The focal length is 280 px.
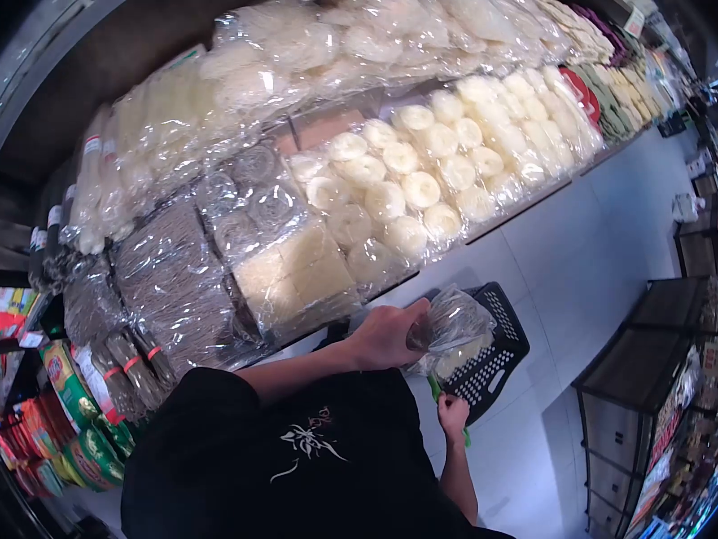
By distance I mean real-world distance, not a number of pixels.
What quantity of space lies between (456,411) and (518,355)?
63.6cm

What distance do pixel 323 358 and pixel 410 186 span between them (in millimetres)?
462

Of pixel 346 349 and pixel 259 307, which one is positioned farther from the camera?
pixel 259 307

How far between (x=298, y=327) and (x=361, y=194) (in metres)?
0.344

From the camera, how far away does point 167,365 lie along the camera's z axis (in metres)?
0.536

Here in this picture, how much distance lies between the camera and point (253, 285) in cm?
56.4

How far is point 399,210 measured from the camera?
2.039 feet

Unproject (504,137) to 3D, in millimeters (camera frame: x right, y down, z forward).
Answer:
(394, -364, 615)

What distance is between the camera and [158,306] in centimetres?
49.1

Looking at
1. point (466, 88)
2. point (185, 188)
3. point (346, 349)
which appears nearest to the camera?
point (346, 349)

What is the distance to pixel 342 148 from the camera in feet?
2.057

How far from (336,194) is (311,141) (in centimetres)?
23.9

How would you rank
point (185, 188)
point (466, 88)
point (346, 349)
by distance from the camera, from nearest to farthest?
point (346, 349) < point (185, 188) < point (466, 88)

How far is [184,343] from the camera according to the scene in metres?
0.527

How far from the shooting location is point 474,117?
2.096 ft

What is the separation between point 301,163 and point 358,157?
0.139m

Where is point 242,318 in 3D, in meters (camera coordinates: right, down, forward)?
(-0.269, 0.112, 0.594)

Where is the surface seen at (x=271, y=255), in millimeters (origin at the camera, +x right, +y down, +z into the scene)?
(-188, -30, 574)

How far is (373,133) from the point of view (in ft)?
2.123

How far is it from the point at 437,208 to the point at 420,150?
0.160m

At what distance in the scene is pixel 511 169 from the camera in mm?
614

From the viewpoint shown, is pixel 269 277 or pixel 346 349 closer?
pixel 346 349
